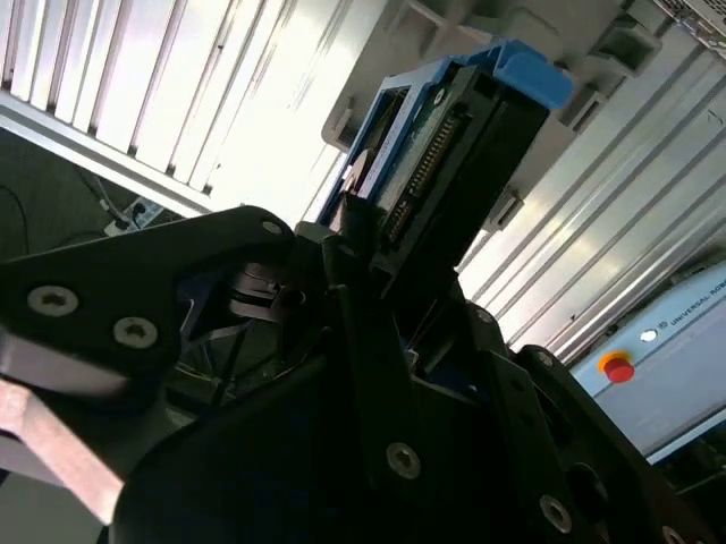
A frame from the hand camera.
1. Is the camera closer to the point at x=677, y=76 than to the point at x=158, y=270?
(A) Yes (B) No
B
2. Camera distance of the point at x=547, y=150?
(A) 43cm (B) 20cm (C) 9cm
A
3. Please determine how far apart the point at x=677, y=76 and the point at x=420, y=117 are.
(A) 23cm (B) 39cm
B
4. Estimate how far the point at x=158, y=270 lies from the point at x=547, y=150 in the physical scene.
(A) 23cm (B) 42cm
B
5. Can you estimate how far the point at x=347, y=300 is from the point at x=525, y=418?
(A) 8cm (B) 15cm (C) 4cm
C
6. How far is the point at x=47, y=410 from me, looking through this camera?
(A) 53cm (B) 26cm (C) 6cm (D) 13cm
C
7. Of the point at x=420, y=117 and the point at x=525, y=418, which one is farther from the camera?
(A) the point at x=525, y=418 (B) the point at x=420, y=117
B
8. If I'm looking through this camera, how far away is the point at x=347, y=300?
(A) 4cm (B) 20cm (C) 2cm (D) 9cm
D
